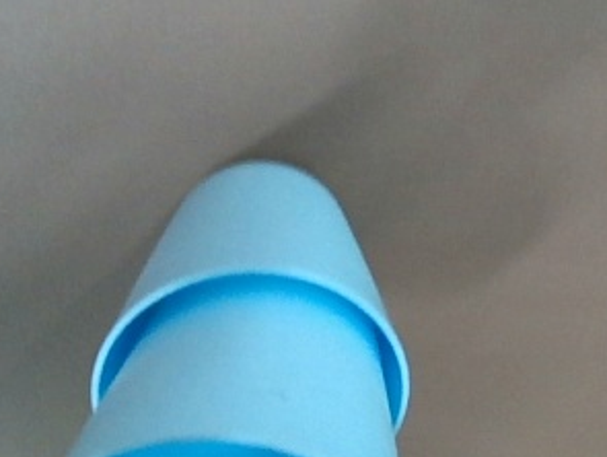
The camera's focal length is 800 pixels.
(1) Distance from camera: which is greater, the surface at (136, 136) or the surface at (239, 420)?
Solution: The surface at (136, 136).
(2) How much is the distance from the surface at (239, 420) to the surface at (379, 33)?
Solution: ~13.7 cm.
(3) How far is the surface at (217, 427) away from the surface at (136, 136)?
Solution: ~12.9 cm.
